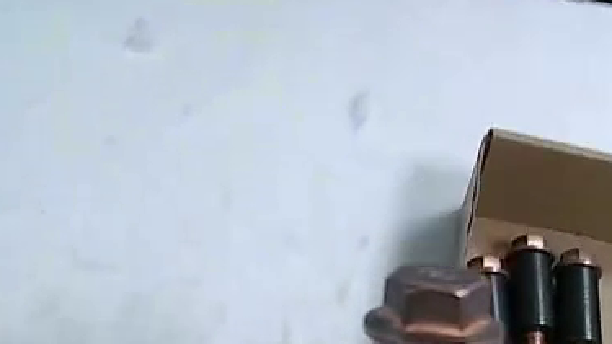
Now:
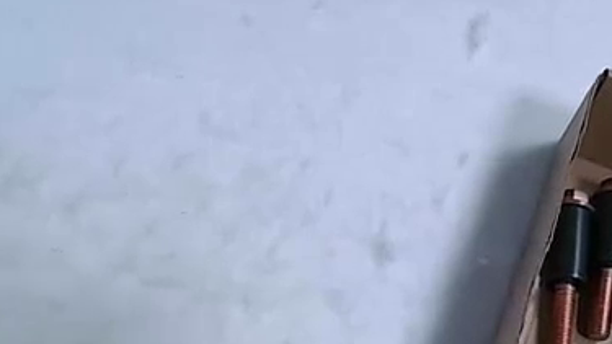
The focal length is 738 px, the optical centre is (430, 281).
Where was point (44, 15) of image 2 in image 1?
out of view
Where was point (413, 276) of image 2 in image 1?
out of view
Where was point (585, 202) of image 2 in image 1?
[497, 268]
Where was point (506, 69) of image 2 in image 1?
[397, 140]
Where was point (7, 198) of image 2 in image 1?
out of view
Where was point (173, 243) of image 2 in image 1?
out of view
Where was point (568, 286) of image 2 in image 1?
out of view
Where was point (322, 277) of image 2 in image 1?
out of view
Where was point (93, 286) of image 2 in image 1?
out of view
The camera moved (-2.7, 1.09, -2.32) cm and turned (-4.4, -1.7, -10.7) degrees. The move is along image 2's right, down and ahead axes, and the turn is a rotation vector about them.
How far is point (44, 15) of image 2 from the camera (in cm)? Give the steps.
Match in image 1: out of view, so can't triangulate
Depth by eye ≈ 32.2 cm
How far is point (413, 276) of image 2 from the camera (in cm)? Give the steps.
Match in image 1: out of view, so can't triangulate
Depth by eye ≈ 29.6 cm
